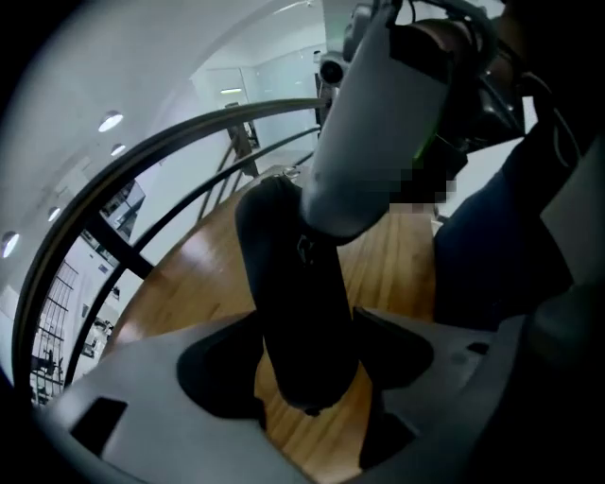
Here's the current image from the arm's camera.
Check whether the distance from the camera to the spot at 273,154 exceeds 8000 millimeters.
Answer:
no
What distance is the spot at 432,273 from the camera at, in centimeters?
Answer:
19.1
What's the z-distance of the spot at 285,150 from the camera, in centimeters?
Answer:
362.5
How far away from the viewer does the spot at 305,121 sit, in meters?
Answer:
2.824
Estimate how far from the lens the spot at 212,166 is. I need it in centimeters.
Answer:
162.5
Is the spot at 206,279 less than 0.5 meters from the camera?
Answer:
yes
